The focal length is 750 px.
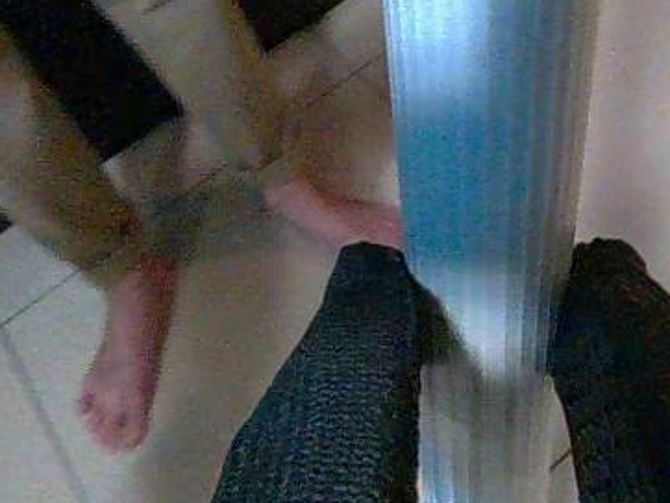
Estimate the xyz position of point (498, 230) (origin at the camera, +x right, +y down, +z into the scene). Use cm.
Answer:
(1.7, -0.2, 7.6)

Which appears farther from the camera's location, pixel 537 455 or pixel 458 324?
pixel 537 455

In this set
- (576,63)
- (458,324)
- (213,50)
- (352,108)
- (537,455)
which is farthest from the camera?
(352,108)

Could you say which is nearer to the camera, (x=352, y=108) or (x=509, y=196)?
(x=509, y=196)

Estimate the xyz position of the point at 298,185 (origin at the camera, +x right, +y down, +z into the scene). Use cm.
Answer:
(-3.9, -7.4, 83.2)

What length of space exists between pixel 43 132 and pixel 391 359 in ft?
2.292

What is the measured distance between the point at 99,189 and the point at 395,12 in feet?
2.520

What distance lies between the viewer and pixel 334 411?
67mm

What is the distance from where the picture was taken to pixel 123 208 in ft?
2.756

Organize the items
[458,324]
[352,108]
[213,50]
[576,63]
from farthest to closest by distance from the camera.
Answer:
[352,108] → [213,50] → [458,324] → [576,63]

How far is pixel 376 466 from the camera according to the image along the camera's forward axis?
0.063m

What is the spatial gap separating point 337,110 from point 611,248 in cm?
88.1

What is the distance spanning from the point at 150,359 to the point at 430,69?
0.821 meters

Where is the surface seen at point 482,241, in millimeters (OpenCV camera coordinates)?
(16, -1, 78)

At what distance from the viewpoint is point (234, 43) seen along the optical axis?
700 millimetres

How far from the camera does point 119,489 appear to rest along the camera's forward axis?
804 millimetres

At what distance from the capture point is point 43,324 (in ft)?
3.036

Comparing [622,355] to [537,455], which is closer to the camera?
[622,355]

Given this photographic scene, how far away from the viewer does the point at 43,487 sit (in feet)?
2.734

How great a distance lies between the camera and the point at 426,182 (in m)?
0.076

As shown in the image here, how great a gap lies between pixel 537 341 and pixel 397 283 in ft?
0.063

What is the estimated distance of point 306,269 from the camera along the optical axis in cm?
86.5
